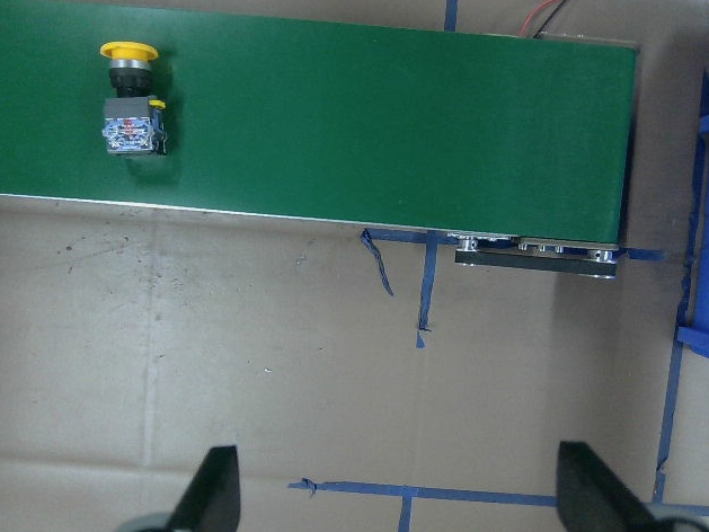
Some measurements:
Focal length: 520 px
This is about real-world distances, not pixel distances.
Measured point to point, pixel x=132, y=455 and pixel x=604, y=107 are 0.506 m apart.
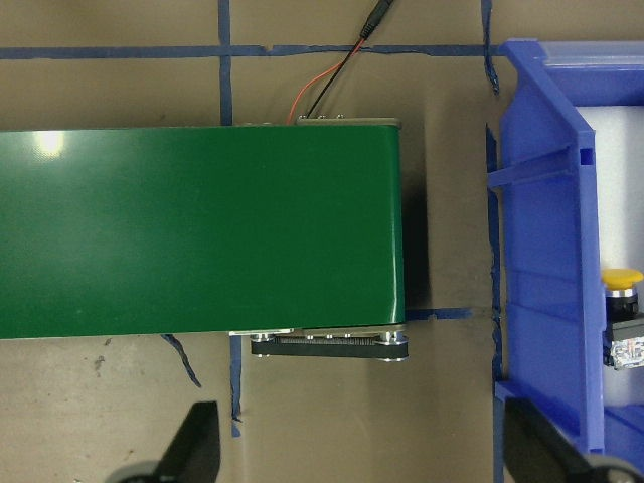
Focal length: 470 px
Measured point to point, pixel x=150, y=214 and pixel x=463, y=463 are 0.350 m apart.
